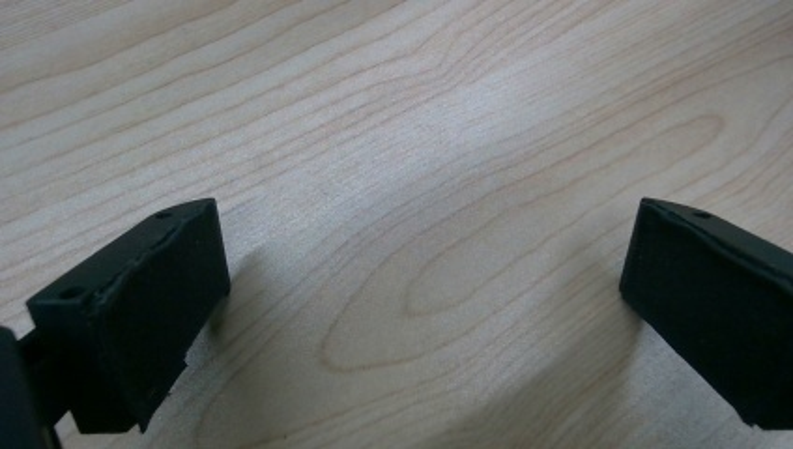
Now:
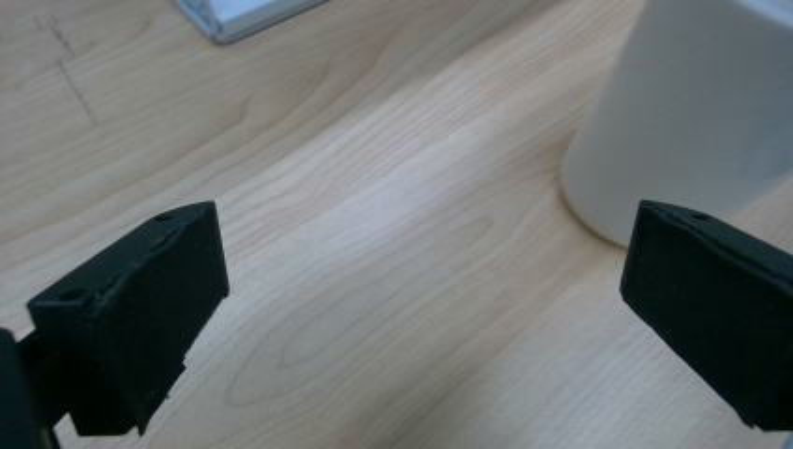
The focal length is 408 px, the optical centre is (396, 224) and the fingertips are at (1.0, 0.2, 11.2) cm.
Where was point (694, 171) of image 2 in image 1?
out of view
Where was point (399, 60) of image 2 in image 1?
out of view
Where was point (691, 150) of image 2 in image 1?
out of view
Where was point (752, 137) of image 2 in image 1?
out of view
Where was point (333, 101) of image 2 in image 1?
out of view
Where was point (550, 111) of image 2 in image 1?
out of view
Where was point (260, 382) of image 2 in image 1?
[374, 337]
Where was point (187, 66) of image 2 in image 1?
out of view
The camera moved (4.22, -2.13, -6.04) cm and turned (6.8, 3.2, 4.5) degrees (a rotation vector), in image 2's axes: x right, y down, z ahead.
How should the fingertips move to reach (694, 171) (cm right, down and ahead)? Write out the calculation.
Same point in image 1: out of view, so can't triangulate
Estimated depth ≈ 13.2 cm
Right of the camera ≈ 9.8 cm
Down from the camera ≈ -1.8 cm
Offset = (right, down, depth) - fingertips = (9.8, -1.8, 13.2) - (1.0, 0.2, 11.2) = (8.8, -2.0, 2.0) cm
Between the fingers? no
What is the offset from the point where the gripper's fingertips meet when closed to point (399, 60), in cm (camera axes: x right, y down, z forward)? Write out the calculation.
Same point in image 1: out of view, so can't triangulate
Estimated depth ≈ 23.4 cm
Right of the camera = (x - centre x) * depth / focal length = (399 - 396) * 23.4 / 408 = 0.2 cm
Down from the camera = (y - centre y) * depth / focal length = (60 - 224) * 23.4 / 408 = -9.4 cm
Offset = (right, down, depth) - fingertips = (0.2, -9.4, 23.4) - (1.0, 0.2, 11.2) = (-0.8, -9.6, 12.2) cm
Between the fingers? no
